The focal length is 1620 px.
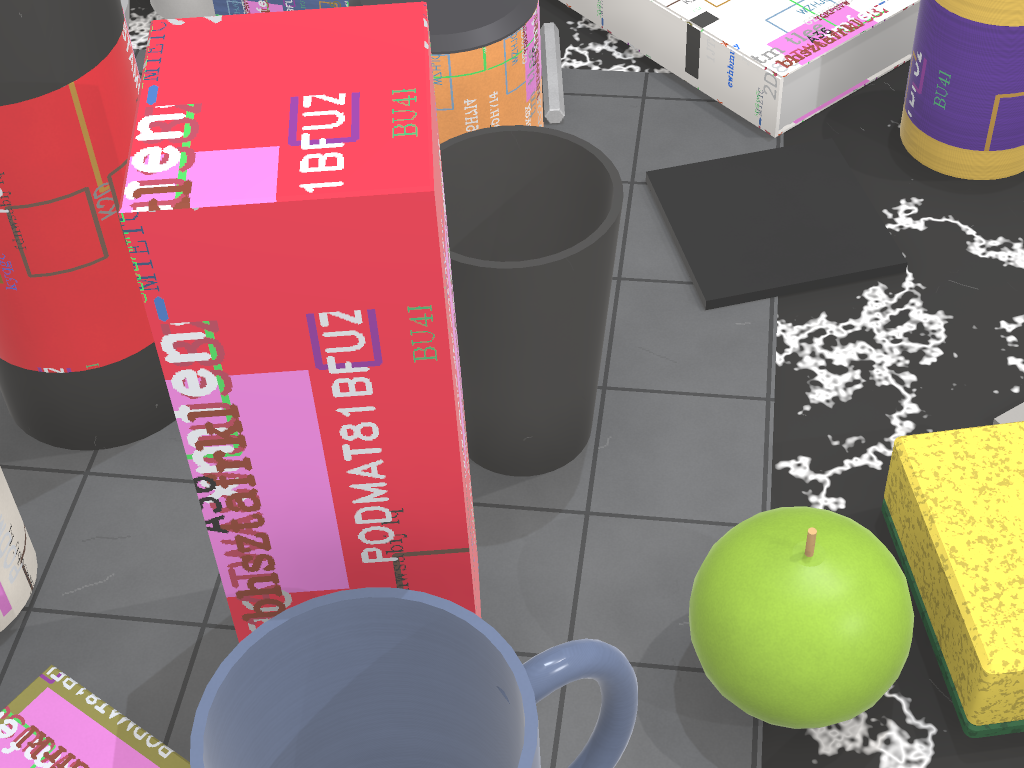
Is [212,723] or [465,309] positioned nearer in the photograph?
[212,723]

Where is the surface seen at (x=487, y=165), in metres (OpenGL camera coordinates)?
(-0.008, 0.072, -0.534)

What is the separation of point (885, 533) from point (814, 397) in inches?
2.56

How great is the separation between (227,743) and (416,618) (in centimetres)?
5.5

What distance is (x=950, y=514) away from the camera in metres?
0.499

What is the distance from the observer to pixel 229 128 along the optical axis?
35.2 centimetres

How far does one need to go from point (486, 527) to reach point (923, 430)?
6.26 inches

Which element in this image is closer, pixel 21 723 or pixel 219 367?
pixel 219 367

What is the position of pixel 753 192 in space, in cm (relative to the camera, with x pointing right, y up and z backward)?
(9.8, 7.8, -65.8)

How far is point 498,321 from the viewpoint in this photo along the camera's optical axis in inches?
19.68

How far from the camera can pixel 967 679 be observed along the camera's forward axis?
1.564 feet

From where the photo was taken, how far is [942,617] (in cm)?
49.3

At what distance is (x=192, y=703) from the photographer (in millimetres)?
505

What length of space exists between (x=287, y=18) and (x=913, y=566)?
0.268m

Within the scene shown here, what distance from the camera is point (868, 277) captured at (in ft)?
2.054

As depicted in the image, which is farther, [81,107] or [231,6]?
[231,6]

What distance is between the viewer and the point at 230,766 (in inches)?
15.70
